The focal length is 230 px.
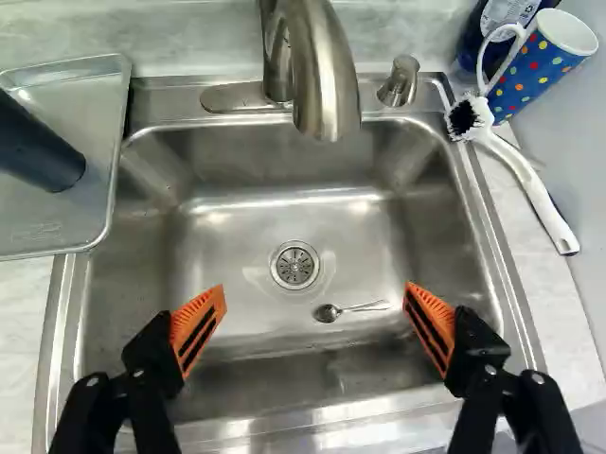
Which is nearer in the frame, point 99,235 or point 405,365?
point 99,235

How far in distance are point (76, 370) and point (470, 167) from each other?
616 millimetres

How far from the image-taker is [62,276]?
0.279m

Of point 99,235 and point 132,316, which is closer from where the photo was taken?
point 99,235

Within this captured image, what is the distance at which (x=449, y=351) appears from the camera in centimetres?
11.9

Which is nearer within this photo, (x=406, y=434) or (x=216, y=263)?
(x=406, y=434)

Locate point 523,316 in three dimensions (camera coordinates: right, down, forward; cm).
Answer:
(28.9, 11.0, 30.4)

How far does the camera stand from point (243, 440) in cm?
27.5

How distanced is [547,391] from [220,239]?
0.527 meters

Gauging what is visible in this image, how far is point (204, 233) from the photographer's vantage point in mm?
512

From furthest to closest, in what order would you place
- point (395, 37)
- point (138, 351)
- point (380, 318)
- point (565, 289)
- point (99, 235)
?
1. point (380, 318)
2. point (395, 37)
3. point (565, 289)
4. point (99, 235)
5. point (138, 351)

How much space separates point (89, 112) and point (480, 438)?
1.811 feet

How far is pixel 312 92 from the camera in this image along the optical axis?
152 millimetres

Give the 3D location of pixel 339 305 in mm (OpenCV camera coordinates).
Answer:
(61, 154, 496)

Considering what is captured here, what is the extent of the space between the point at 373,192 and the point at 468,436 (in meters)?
0.506

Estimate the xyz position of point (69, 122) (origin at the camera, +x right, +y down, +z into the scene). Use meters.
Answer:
(-0.374, -0.175, 0.338)

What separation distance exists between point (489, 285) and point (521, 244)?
0.281 ft

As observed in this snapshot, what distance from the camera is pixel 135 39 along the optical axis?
0.334 metres

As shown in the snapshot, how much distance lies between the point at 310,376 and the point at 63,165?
468 mm

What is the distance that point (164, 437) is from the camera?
80 millimetres

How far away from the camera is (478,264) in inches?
13.03

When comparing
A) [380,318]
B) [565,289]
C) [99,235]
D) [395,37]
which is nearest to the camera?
[99,235]

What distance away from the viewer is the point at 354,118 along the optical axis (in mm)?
159
